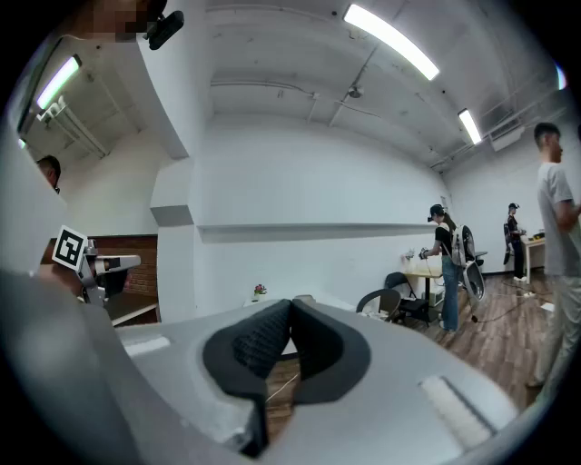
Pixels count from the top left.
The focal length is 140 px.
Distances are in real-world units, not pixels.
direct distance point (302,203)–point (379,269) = 5 feet
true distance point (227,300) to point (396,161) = 11 feet
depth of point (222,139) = 5 feet
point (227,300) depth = 4 feet
